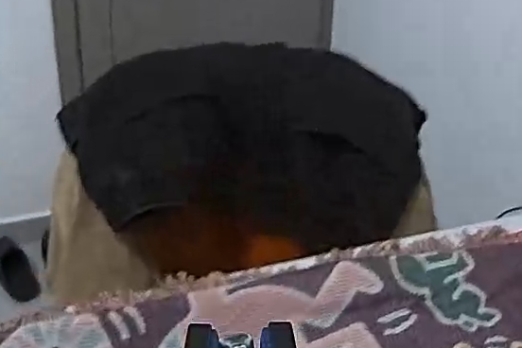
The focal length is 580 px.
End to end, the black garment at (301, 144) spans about 491mm.
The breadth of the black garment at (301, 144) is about 243mm.
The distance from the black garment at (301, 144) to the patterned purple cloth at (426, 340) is 311mm.
